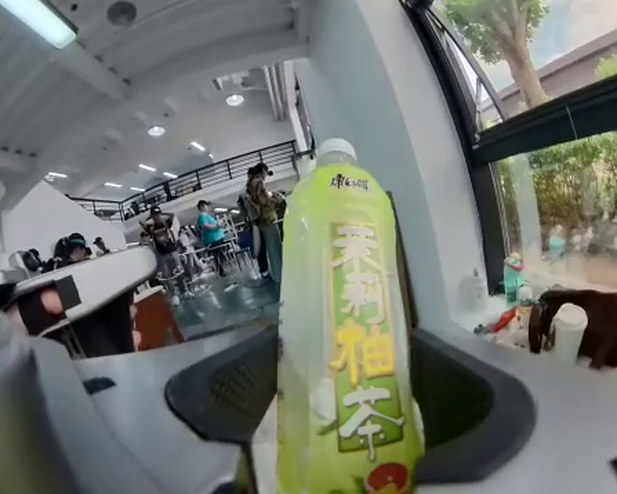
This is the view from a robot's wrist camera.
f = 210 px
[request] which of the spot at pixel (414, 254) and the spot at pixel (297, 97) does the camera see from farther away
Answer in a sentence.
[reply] That's the spot at pixel (297, 97).
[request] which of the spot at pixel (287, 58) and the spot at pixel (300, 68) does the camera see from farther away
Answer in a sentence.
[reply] That's the spot at pixel (300, 68).
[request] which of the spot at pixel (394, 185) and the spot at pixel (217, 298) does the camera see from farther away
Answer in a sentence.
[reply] That's the spot at pixel (217, 298).
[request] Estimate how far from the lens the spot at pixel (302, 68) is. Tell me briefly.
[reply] 7.1 feet, roughly.
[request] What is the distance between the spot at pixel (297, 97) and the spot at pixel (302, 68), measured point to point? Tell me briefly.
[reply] Close to 13.2 feet.
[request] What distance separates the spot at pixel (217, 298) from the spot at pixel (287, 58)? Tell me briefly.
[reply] Estimated: 10.1 feet.
